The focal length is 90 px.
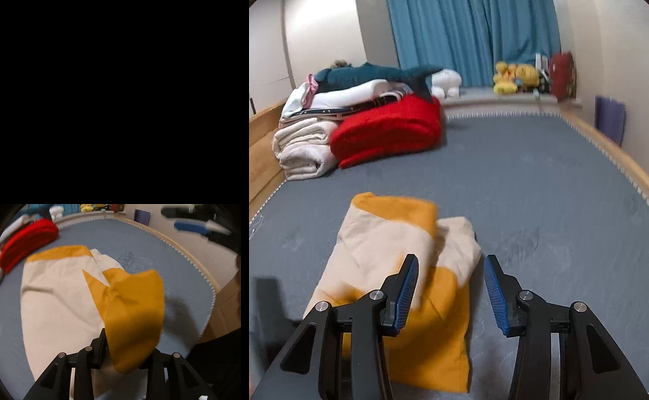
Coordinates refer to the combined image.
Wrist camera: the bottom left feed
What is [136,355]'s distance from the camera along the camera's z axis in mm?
62

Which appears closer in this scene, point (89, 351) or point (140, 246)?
point (89, 351)

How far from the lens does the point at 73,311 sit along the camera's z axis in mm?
140

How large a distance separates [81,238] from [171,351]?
76.2 centimetres

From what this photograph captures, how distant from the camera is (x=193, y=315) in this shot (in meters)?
0.278

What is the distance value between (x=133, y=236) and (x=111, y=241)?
0.205 metres

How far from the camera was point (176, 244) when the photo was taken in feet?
1.751

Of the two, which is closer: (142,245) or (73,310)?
(73,310)

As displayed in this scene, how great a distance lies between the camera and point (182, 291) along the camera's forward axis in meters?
0.328

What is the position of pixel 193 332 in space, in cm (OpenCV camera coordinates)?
(27.1, 9.7, 24.5)

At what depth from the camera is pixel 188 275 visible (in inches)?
15.70

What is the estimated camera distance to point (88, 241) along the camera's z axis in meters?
0.435

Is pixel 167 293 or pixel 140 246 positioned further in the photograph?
pixel 140 246

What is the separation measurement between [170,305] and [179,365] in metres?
0.275

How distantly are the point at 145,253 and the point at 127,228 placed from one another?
0.491 meters

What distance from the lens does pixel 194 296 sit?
1.072 feet

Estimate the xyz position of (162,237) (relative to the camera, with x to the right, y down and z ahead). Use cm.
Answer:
(37.7, -61.1, 58.8)
